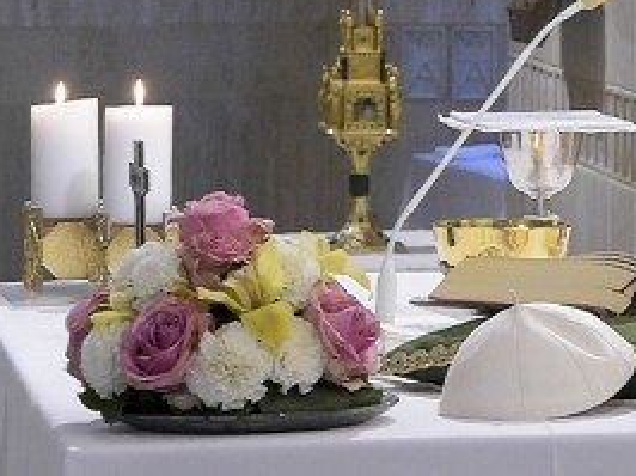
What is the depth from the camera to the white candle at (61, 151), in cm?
864.6
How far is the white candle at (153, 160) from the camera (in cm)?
858.5
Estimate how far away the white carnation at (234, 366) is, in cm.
549.1
